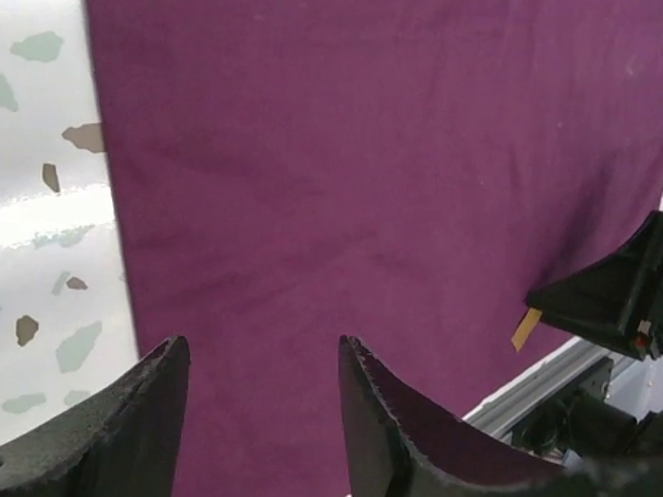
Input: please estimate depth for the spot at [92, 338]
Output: Depth: 9.0 in.
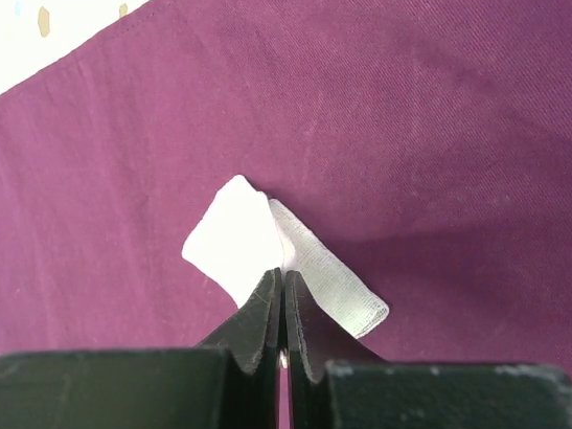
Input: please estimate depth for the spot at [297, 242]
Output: Depth: 6.6 in.
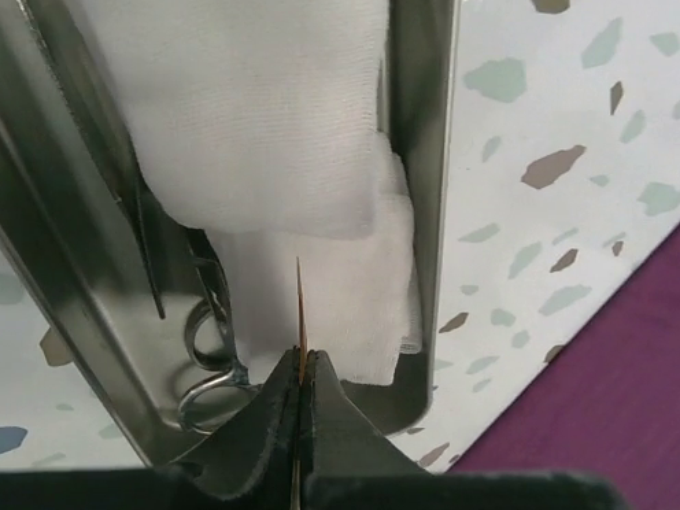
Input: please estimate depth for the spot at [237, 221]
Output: Depth: 4.5 in.
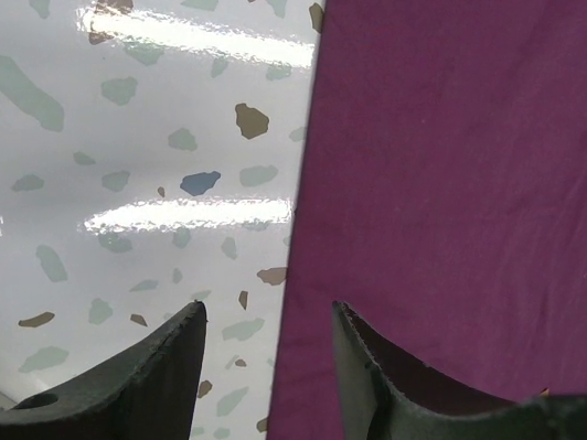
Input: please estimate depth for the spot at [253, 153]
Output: Depth: 8.4 in.
